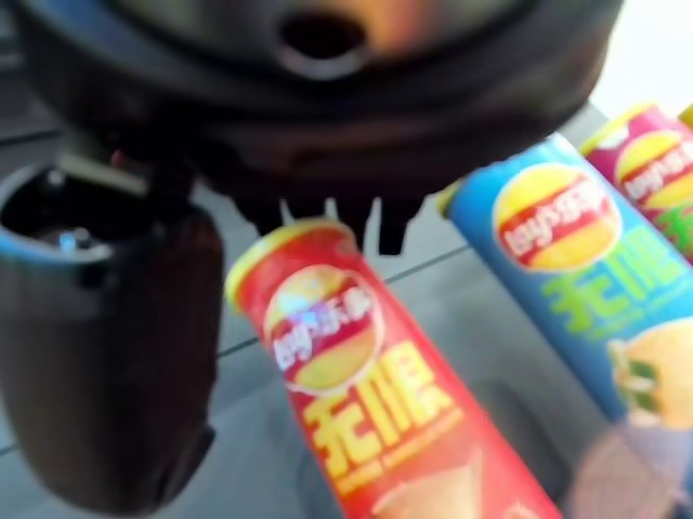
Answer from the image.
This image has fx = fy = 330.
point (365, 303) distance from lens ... 11.6cm
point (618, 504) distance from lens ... 12.9cm
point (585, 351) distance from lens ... 13.6cm
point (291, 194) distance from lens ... 6.6cm
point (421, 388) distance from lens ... 10.5cm
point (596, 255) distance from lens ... 13.6cm
